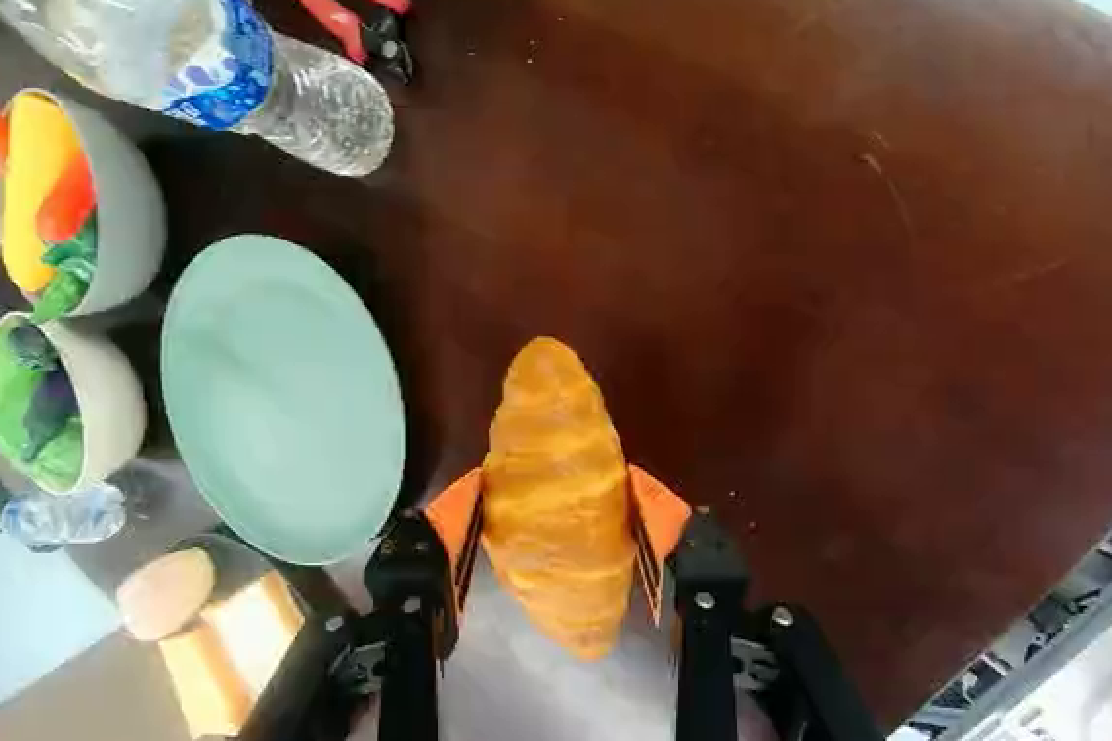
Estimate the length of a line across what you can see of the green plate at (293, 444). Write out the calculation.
True size ≈ 25.1 cm
Endpoints: (242, 236), (324, 566)
Size in the image = √((324 - 242)² + (566 - 236)²) = 340 px
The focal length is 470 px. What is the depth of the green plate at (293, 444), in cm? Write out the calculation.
Distance = focal length · true size / size in the image = 470 · 25.1 / 340 = 34.7 cm
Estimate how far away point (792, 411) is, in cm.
23.8
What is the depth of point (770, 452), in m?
0.245
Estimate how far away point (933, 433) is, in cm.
21.7
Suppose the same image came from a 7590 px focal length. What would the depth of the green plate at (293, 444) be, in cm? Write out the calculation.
Distance = focal length · true size / size in the image = 7590 · 25.1 / 340 = 560.3 cm
